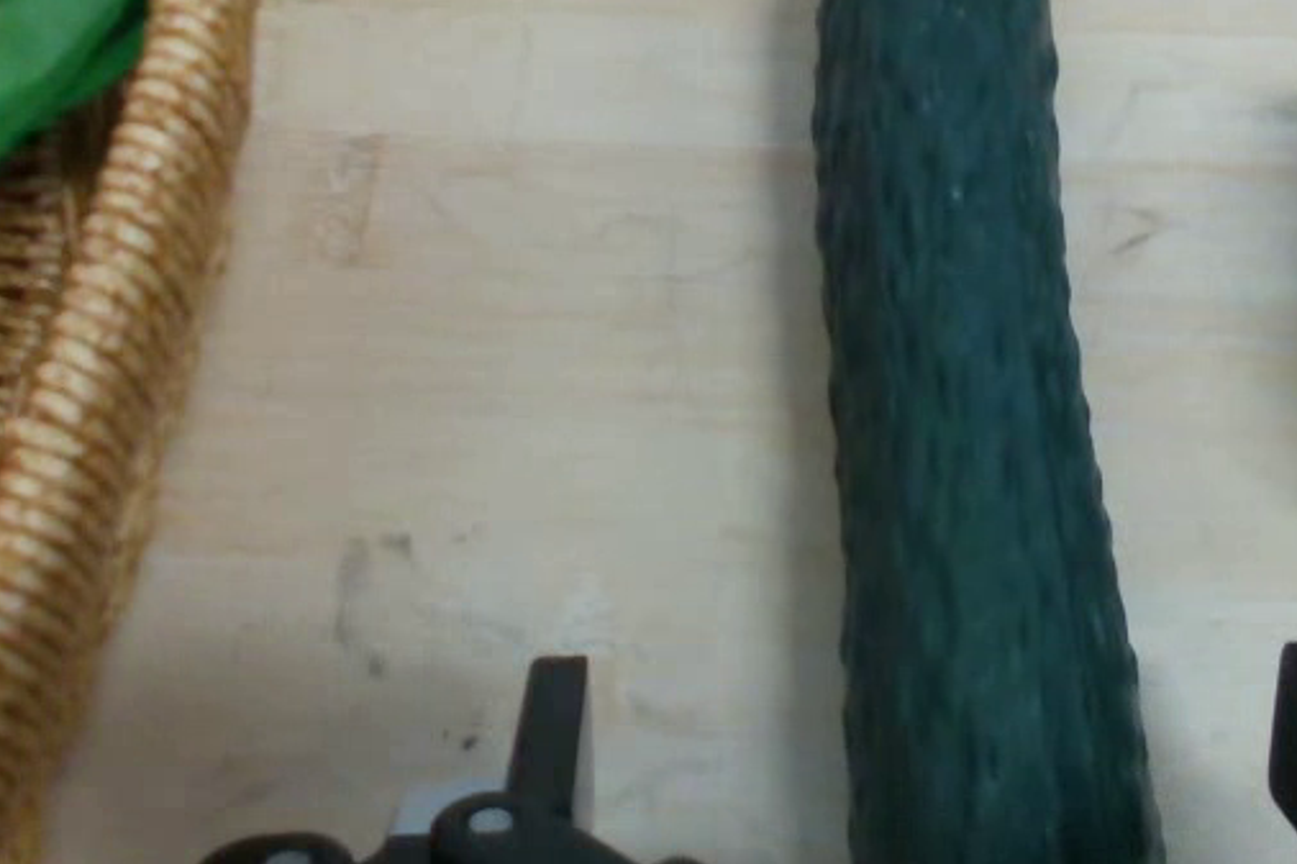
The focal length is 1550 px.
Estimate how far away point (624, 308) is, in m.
0.253
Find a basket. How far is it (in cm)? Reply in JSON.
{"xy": [75, 473], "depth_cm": 16.2}
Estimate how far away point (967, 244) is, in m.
0.219
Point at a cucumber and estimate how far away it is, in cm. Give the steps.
Pixel: (972, 444)
Edge pixels: (834, 428), (1087, 411)
Apparent size = sqrt((1087 - 834)^2 + (428 - 411)^2) = 254 px
True size ≈ 3.5 cm
Distance from the camera = focal length * true size / apparent size = 1550 * 3.5 / 254 = 21.4 cm
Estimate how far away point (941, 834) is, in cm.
19.2
